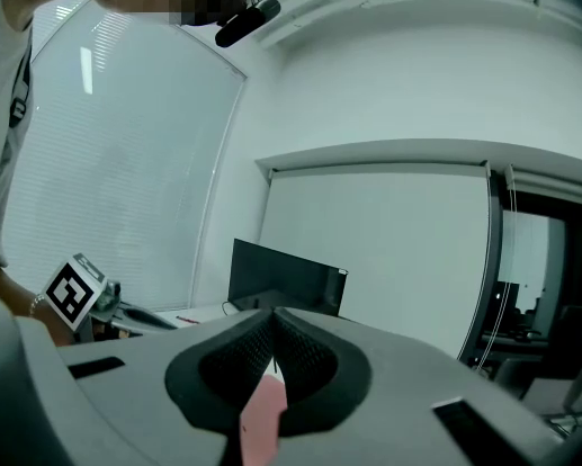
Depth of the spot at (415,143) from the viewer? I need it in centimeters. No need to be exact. 63 cm
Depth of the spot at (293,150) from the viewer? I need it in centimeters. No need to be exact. 99 cm
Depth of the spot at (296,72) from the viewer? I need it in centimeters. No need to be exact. 112 cm
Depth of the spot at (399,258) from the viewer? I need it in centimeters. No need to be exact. 74 cm
